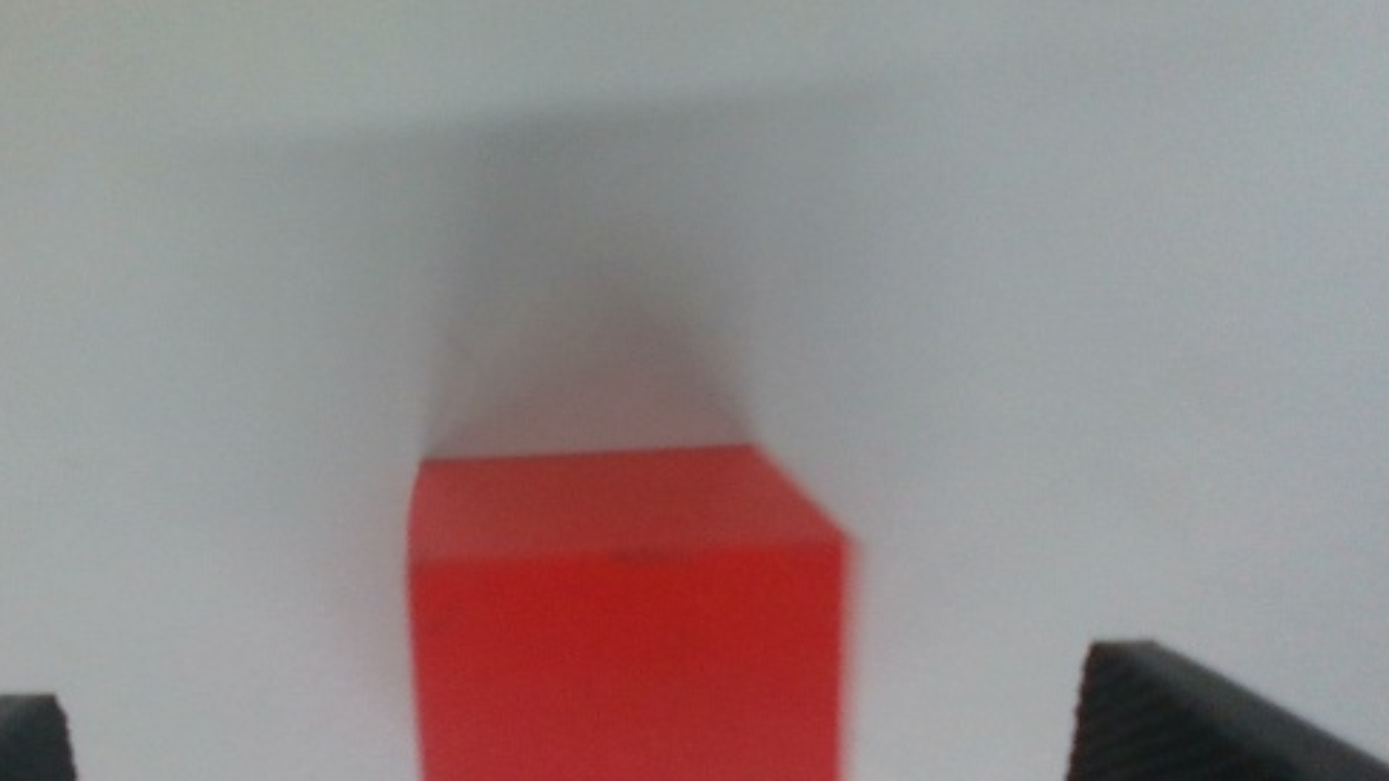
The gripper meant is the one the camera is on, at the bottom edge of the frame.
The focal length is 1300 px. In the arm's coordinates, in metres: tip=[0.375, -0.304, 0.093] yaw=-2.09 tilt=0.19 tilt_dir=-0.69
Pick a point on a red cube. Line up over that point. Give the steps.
Red cube: pixel (627, 575)
Going straight down, the gripper lands at: (552, 652)
Offset right in the image ≈ 0.009 m
Offset up in the image ≈ 0.009 m
Image right, in the arm's axes = (cos(yaw), sin(yaw)) = (cos(-2.09), sin(-2.09)) = (-0.496, -0.868)
Image up, in the arm's axes = (-sin(yaw), cos(yaw)) = (0.868, -0.496)
Move = offset right × image right + offset up × image up = 0.009 × (-0.496, -0.868) + 0.009 × (0.868, -0.496) = (0.003, -0.012) m
Goal = tip + move = (0.375, -0.304) + (0.003, -0.012) = (0.378, -0.316) m
Length of the move = √(0.003² + (-0.012)²) = 0.012 m
Lined up already (within 0.02 m)? 0.012 < 0.02, so yes
